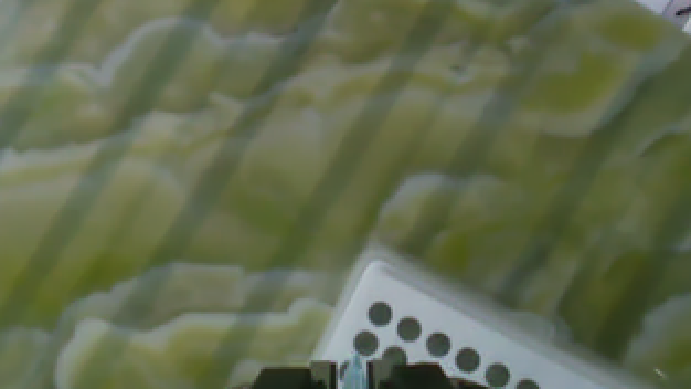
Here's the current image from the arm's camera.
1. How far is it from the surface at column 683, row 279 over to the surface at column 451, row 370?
Around 4.3 inches.
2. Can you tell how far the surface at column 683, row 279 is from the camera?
Depth: 14.8 inches.
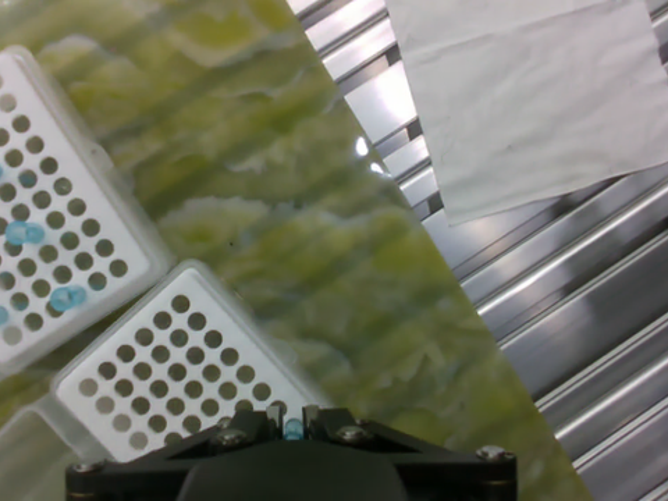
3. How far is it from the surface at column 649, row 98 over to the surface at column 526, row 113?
Around 2.7 inches.
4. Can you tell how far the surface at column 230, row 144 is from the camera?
Depth: 13.0 inches.
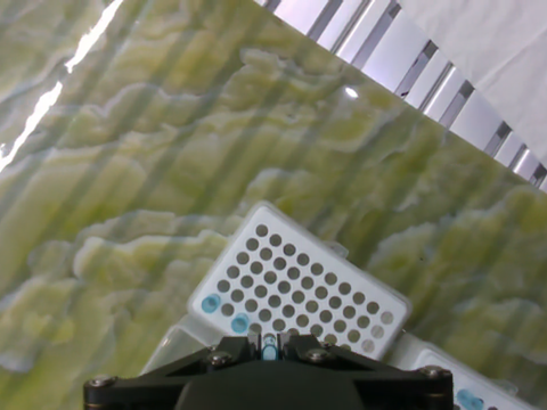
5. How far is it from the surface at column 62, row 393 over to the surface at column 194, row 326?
Around 4.5 inches.
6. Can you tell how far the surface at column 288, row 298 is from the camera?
Depth: 12.0 inches.
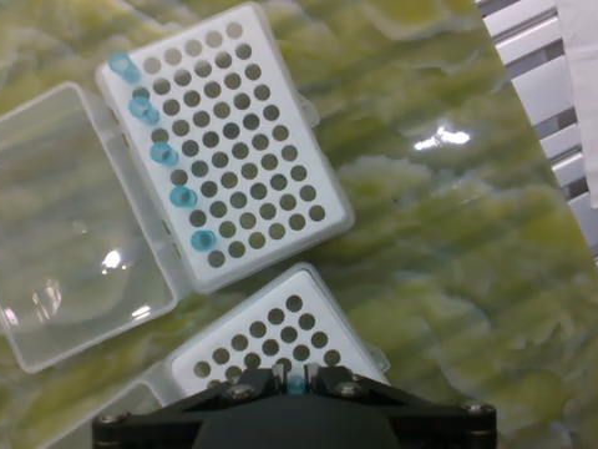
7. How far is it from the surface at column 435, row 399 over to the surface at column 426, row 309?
Around 2.1 inches.
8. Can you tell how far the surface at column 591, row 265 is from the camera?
Depth: 13.1 inches.
